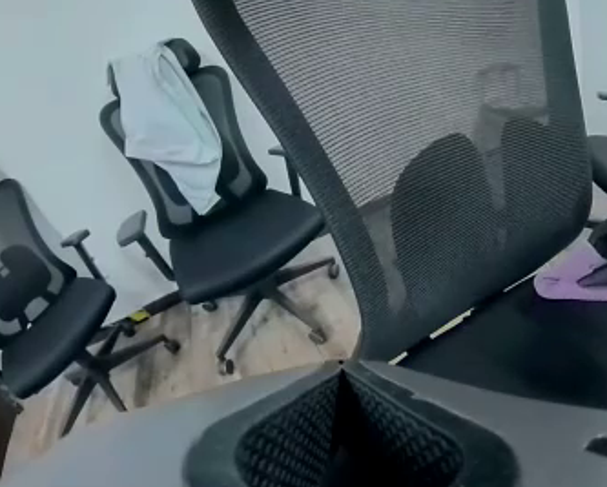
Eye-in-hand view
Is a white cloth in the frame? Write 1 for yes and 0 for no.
1
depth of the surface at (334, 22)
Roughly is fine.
Approx. 22 cm
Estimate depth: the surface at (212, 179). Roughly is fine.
Approx. 103 cm
